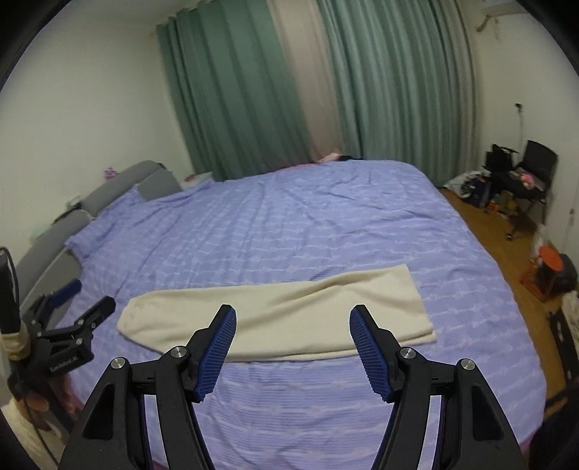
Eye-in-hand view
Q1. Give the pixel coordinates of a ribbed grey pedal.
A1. ribbed grey pedal not found

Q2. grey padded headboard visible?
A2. yes

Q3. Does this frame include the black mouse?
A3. no

